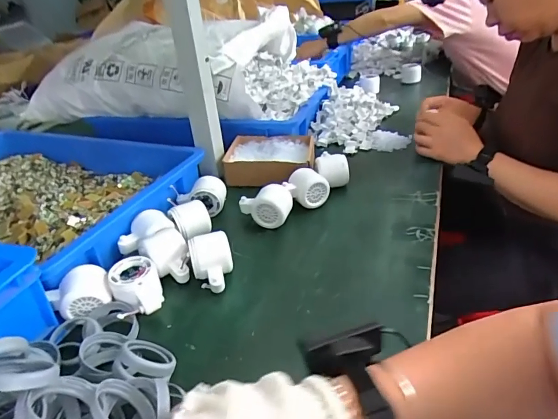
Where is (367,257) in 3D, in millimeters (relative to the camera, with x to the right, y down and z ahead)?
(125, 68, 569)

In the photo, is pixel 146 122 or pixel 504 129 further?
pixel 146 122

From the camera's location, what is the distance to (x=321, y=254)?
579mm

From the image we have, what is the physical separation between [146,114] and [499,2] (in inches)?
31.59

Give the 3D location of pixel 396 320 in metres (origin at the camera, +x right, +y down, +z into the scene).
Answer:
(0.139, 0.131, 0.475)

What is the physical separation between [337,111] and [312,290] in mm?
632

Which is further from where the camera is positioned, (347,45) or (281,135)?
(347,45)

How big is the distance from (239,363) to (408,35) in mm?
2303

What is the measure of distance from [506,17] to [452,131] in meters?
0.250

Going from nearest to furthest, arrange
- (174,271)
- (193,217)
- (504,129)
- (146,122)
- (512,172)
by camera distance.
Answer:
1. (174,271)
2. (193,217)
3. (512,172)
4. (504,129)
5. (146,122)

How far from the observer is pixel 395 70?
1628 mm

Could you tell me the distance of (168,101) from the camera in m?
0.913

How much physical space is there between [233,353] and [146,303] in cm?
12.6

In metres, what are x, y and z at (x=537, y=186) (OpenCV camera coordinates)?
(0.468, -0.041, 0.728)

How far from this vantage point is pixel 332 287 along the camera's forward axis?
0.521 m

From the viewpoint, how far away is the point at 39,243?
0.613m

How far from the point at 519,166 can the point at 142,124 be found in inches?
32.49

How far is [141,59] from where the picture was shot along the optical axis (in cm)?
93.6

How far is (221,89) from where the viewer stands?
85.4 centimetres

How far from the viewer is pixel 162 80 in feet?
2.958

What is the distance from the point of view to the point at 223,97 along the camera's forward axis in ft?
2.815

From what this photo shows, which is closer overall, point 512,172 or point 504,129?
point 512,172

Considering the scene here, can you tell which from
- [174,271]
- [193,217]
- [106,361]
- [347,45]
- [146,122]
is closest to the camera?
[106,361]
